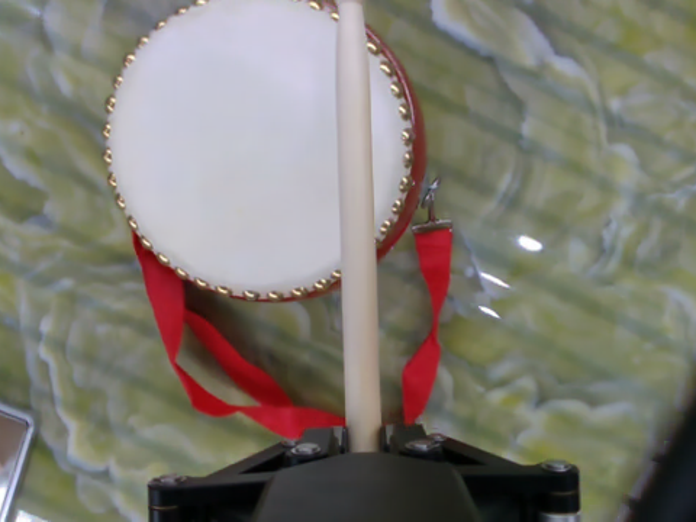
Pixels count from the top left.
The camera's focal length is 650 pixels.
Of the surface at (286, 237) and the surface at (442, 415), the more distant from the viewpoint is the surface at (442, 415).
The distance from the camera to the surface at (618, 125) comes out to 44.0 cm.
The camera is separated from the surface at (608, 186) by 44.6 cm.
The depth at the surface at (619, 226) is 45.0 cm.
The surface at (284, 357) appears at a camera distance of 47.8 cm.
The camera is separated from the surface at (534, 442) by 47.5 cm.
